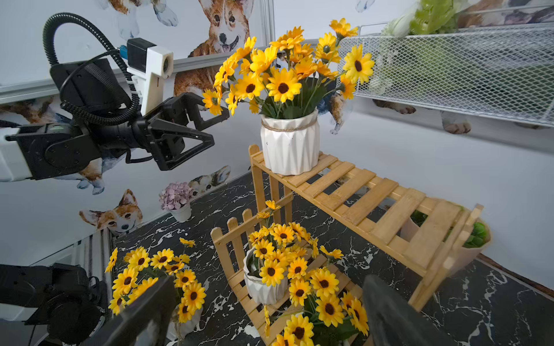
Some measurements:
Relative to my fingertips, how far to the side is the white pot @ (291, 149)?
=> Right: 2.9 cm.
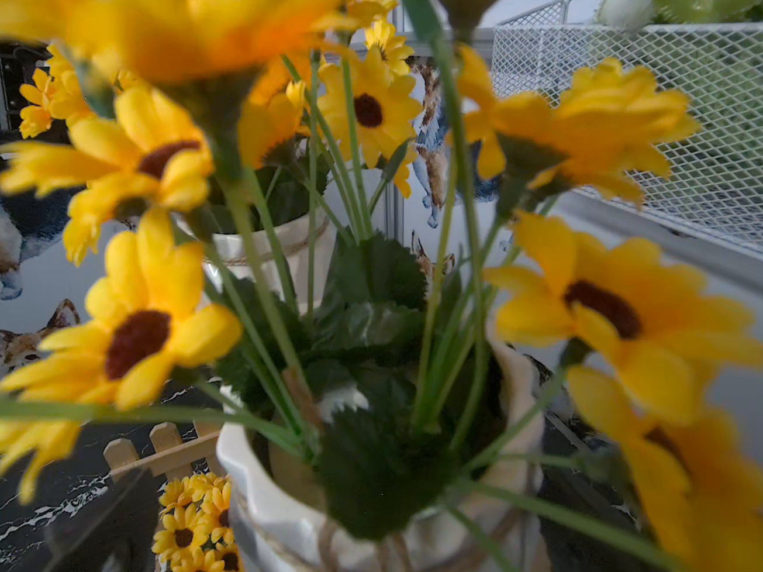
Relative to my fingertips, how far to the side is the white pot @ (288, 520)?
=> Left: 1.2 cm.
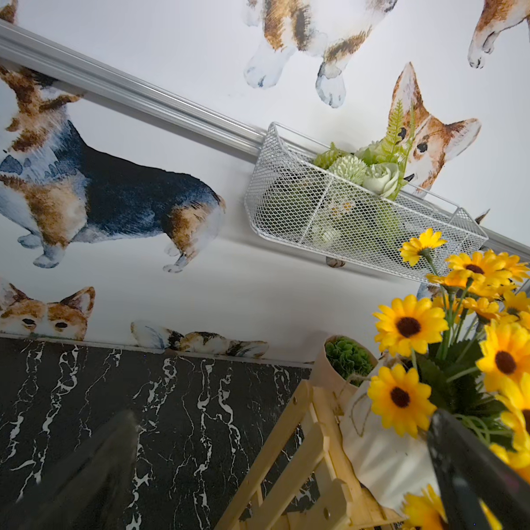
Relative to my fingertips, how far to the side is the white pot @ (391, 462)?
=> Right: 7.4 cm.
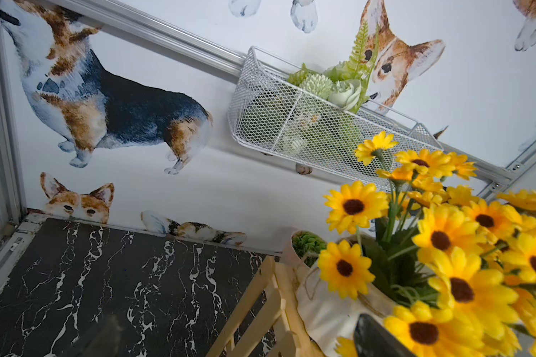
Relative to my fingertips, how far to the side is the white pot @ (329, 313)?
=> Right: 7.8 cm.
